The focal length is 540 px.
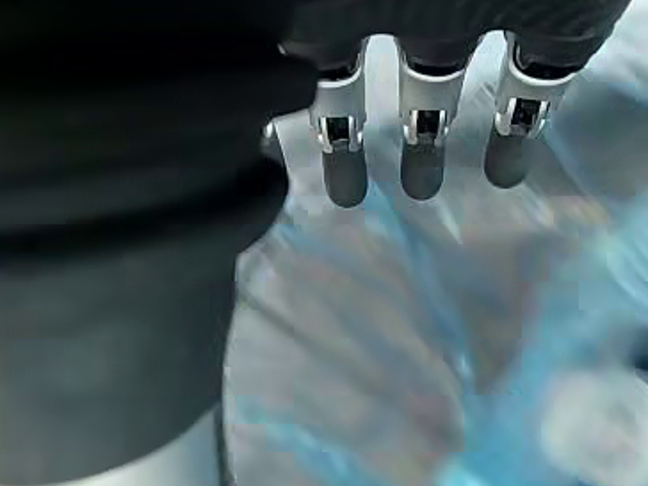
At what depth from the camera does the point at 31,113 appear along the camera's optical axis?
0.165 ft

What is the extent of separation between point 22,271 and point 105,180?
1.2cm

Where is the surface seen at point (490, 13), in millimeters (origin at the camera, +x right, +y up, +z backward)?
(23, 32, -72)

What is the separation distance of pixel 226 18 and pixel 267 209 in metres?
0.024

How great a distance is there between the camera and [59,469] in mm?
72

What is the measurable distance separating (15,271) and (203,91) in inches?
1.02

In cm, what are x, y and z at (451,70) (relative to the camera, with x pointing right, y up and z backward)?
(3.0, 4.1, -12.4)

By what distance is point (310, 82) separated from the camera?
6.8 centimetres

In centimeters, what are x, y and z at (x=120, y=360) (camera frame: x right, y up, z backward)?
(-2.4, -1.4, -6.8)

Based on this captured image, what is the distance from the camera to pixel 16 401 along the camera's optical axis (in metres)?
0.067

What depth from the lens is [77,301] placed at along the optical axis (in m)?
0.062

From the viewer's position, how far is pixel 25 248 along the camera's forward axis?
0.058 meters

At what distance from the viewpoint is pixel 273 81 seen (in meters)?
0.061

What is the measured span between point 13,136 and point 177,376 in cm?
3.7

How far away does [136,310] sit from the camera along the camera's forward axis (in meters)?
0.066

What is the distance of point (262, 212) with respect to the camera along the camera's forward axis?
69 mm

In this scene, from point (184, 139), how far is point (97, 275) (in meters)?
0.017

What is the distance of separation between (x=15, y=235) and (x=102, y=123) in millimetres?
15
